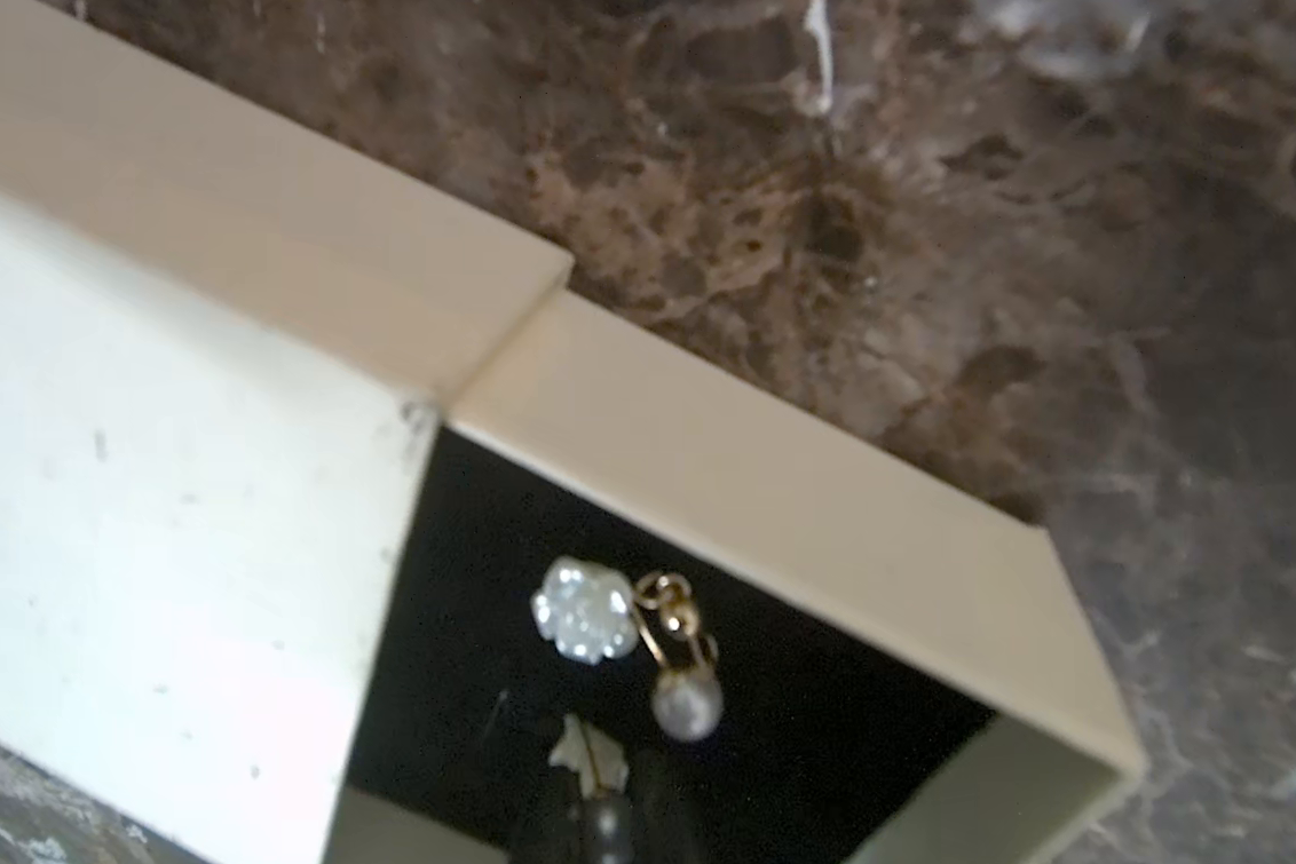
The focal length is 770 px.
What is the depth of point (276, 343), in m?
0.063
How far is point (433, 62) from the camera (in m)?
0.089
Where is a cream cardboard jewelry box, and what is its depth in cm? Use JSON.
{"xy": [119, 339], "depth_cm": 6.7}
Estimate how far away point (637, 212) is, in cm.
9.0
